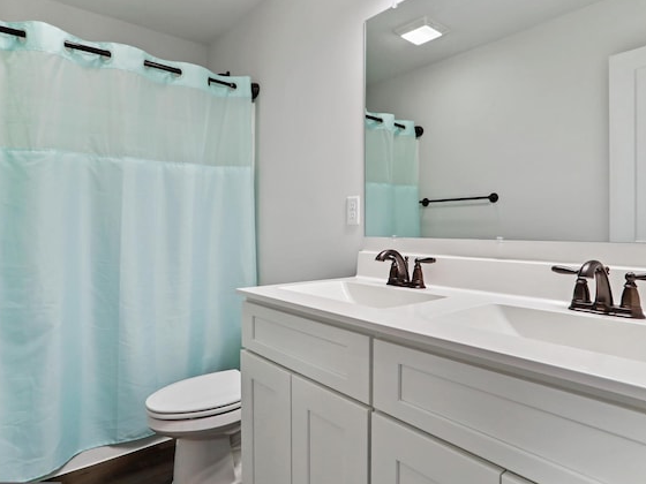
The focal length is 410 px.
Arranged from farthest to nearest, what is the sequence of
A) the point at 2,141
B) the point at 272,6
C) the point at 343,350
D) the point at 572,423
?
the point at 272,6 → the point at 2,141 → the point at 343,350 → the point at 572,423

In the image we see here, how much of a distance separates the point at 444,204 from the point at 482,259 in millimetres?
261

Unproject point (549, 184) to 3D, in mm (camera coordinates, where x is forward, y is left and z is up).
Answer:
(1155, -663, 167)

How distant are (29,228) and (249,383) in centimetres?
116

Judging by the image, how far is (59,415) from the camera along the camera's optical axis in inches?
70.3

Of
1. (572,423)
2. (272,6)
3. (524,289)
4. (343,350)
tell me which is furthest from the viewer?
(272,6)

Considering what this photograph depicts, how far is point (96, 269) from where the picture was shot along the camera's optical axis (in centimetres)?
188

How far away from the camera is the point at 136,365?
194 centimetres

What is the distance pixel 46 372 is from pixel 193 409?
69 centimetres

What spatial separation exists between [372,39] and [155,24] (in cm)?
155

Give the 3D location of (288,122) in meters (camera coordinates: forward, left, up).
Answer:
(2.05, 0.17, 0.61)

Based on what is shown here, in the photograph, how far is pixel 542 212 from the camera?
1169 mm

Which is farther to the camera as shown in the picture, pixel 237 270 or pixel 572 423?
pixel 237 270

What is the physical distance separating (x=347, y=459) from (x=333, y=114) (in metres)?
1.36

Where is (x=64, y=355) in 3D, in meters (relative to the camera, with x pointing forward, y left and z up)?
(1.80, 1.11, -0.49)

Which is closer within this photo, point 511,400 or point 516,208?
point 511,400

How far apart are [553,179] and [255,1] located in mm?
1863

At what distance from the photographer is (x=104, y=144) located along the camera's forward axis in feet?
6.16

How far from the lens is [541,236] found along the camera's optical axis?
46.2 inches

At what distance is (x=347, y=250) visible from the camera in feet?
5.72

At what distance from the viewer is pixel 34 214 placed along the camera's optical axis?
1.72 meters

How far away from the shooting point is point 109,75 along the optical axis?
188cm
